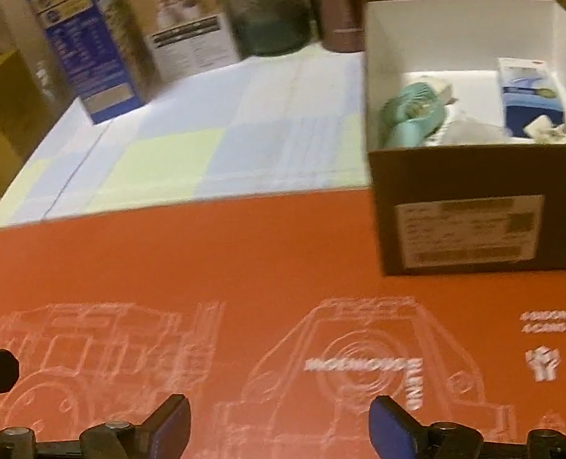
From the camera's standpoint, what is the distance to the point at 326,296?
0.351m

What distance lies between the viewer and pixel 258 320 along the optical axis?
35.0cm

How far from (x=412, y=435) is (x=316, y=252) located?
298 millimetres

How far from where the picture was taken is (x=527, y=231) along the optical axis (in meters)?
0.290

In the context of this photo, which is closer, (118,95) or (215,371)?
(215,371)

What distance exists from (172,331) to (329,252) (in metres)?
0.146

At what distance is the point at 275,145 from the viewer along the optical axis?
20.23 inches

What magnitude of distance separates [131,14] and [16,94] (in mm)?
738

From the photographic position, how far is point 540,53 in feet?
1.641

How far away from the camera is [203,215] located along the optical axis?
1.506ft

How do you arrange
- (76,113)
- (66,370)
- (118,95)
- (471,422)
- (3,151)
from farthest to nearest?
(3,151), (76,113), (118,95), (66,370), (471,422)

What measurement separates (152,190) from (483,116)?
38.2 cm

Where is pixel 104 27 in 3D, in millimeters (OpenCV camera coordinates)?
(-250, -299, 581)

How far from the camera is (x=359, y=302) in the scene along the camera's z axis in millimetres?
340

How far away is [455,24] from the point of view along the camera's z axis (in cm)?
50.4

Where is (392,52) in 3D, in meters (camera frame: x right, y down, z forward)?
(0.139, -0.231, 0.551)

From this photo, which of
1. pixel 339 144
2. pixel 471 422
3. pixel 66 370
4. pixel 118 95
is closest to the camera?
pixel 471 422

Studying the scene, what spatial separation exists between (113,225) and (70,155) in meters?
0.225

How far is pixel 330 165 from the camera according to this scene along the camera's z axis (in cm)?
46.5

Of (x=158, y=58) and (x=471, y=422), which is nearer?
(x=471, y=422)

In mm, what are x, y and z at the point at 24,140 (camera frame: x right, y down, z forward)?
(-775, -296, 1223)

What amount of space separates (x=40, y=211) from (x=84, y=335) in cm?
25.3

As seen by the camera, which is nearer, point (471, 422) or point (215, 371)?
point (471, 422)
